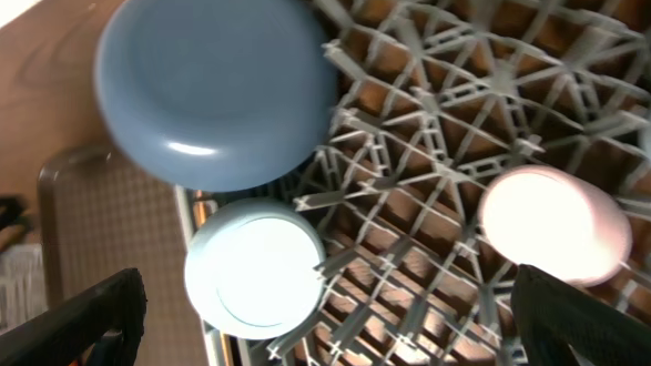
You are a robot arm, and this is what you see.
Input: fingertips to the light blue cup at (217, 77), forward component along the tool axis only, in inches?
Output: around 7.7 inches
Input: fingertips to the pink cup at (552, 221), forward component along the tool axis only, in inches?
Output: around 3.8 inches
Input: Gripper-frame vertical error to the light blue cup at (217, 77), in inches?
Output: up by 0.8 inches
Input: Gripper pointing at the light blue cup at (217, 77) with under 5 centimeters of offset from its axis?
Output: no
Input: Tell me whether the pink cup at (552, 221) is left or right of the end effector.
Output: right
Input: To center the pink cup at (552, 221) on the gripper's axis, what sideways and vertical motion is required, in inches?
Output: right by 4.8 inches, down by 1.5 inches
